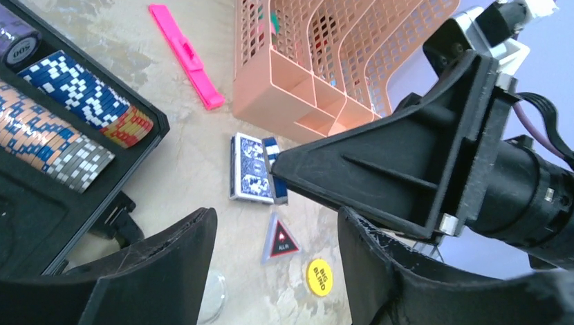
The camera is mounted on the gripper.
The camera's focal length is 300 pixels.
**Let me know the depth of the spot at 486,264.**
64 centimeters.

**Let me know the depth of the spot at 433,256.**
69 centimeters.

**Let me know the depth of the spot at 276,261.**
39 centimeters.

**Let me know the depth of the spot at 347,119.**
55 centimeters.

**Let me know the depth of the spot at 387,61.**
64 centimeters.

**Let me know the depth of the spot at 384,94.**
62 centimeters.

